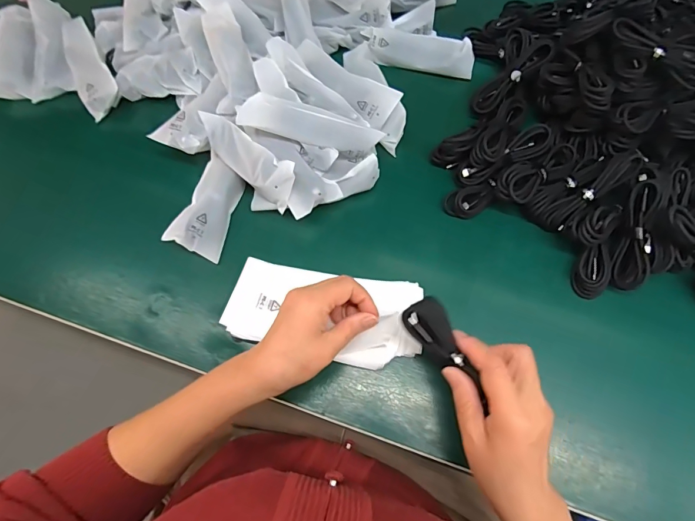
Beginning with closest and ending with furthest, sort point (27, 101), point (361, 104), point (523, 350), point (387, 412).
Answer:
1. point (523, 350)
2. point (387, 412)
3. point (361, 104)
4. point (27, 101)

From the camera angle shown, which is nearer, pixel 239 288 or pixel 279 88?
pixel 239 288

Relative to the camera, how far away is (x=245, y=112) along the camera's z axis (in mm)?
421

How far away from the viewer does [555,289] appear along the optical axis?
417 millimetres

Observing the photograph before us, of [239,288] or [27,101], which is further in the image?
[27,101]

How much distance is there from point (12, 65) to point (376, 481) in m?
0.671

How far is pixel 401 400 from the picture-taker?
38.0 centimetres

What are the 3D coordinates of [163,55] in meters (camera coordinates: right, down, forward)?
(-0.231, -0.260, 0.502)

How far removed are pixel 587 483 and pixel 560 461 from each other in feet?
0.093

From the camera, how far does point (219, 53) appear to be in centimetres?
47.0

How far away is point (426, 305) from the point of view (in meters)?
0.328

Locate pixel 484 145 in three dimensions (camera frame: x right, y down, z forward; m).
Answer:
(0.150, -0.126, 0.413)

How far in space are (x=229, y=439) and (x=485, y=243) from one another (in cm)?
35.2

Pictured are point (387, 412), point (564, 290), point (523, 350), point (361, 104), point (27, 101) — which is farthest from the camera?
point (27, 101)

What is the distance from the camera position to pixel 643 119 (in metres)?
0.399

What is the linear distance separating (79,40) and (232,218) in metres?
0.338

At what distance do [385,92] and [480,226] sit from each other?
7.55 inches

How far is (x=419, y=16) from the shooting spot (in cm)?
51.1

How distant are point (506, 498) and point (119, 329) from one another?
15.43 inches

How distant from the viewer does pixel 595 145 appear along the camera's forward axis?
1.441ft

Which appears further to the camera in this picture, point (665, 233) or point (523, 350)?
point (665, 233)

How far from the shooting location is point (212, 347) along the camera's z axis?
1.343 feet

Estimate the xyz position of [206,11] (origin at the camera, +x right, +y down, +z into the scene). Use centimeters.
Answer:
(-17.4, -31.0, 48.9)
